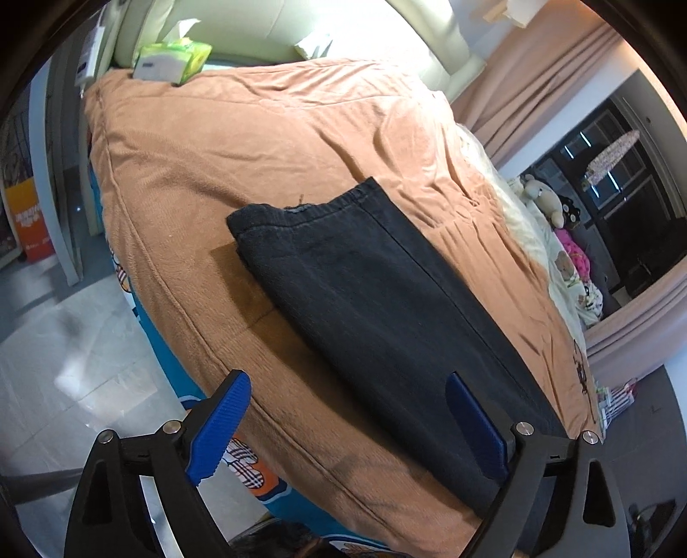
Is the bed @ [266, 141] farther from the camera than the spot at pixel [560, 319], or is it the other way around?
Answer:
Comparing the spot at pixel [560, 319] and the bed @ [266, 141], the more distant object is the spot at pixel [560, 319].
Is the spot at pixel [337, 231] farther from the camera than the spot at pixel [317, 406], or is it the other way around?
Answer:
Comparing the spot at pixel [317, 406] and the spot at pixel [337, 231], the more distant object is the spot at pixel [337, 231].
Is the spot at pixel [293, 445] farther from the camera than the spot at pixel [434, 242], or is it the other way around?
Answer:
Comparing the spot at pixel [434, 242] and the spot at pixel [293, 445], the more distant object is the spot at pixel [434, 242].
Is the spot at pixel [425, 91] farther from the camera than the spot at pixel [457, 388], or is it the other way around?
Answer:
Comparing the spot at pixel [457, 388] and the spot at pixel [425, 91], the more distant object is the spot at pixel [425, 91].
